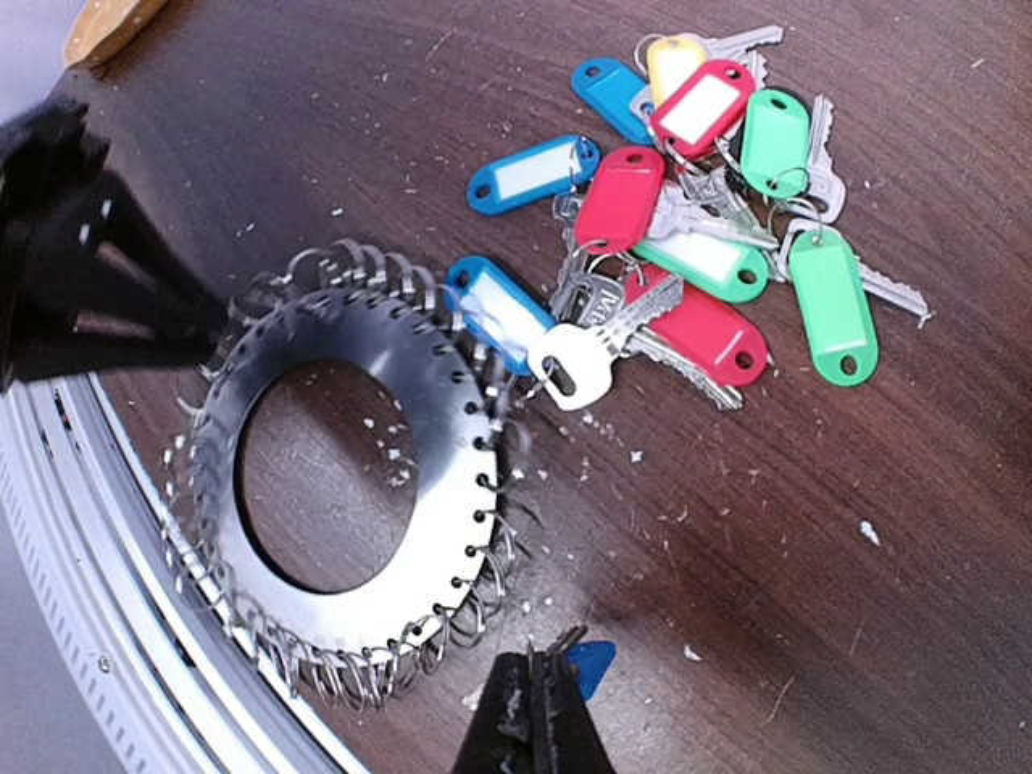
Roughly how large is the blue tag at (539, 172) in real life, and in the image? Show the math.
True size ≈ 4.8 cm
Endpoints: (468, 197), (598, 153)
Apparent size = √((598 - 468)² + (197 - 153)²) = 137 px
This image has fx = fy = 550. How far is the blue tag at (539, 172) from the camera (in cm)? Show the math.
Distance from the camera = focal length × true size / apparent size = 550 × 4.8 / 137 = 19.3 cm
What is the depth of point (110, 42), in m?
0.303
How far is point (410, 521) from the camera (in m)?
0.173
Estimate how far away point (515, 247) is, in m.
0.182
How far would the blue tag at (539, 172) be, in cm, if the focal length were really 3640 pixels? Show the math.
Distance from the camera = focal length × true size / apparent size = 3640 × 4.8 / 137 = 127.5 cm
